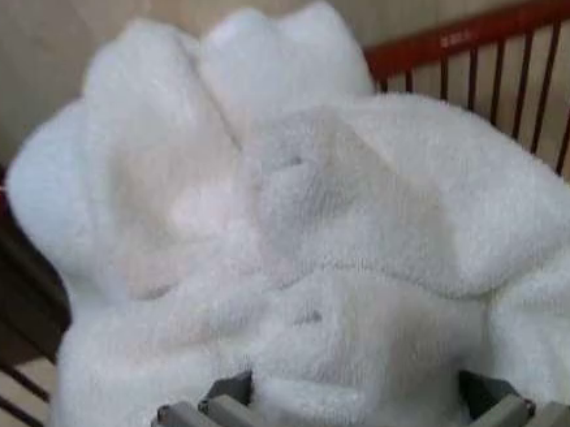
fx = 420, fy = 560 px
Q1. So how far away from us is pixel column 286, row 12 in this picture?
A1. Approx. 29 cm

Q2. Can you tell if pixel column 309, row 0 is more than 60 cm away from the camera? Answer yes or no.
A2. No

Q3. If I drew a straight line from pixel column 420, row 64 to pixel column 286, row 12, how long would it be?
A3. Approx. 9 cm

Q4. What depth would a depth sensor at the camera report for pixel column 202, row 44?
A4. Approx. 26 cm

